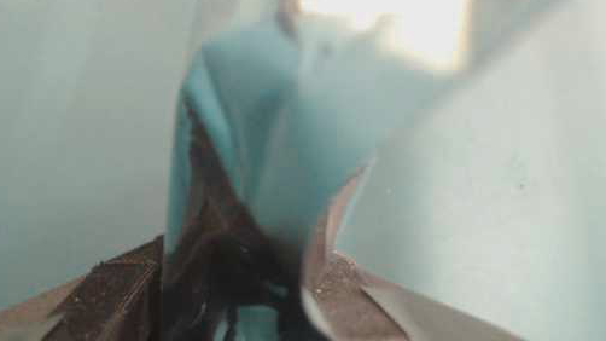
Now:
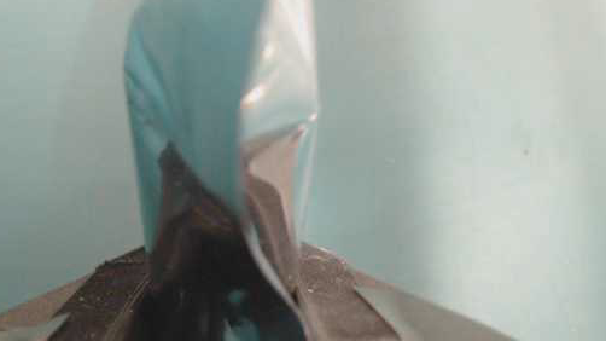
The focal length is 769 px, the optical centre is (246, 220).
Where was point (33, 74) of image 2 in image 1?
[66, 139]
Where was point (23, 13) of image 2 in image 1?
[58, 76]
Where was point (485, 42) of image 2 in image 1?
[510, 128]
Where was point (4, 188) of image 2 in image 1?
[35, 255]
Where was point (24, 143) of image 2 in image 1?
[57, 209]
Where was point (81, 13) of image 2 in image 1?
[115, 79]
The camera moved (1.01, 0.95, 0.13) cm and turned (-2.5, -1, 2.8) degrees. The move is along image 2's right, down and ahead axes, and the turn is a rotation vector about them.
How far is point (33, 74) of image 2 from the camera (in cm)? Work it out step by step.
Same point in image 1: (66, 139)
Lens distortion: small
With the camera's turn undone = (66, 139) rotated by (2.5, 1, -2.8) degrees = (75, 114)
Disparity in x = 75 − 33 = 42 px
Pixels from centre = 75 − 246 = -171 px
Depth = (focal length × move right − pixels from centre × move ahead) / disparity = (769 × 1.01 − (-171) × 0.13) / 42 = (776.69 − (-22.23)) / 42 = 798.92 / 42 = 19.0 cm
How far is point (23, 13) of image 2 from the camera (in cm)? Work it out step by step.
Same point in image 1: (58, 76)
Lens distortion: small
With the camera's turn undone = (58, 76) rotated by (2.5, 1, -2.8) degrees = (63, 51)
Disparity in x = 63 − 23 = 40 px
Pixels from centre = 63 − 246 = -183 px
Depth = (focal length × move right − pixels from centre × move ahead) / disparity = (769 × 1.01 − (-183) × 0.13) / 40 = (776.69 − (-23.79)) / 40 = 800.48 / 40 = 20.0 cm
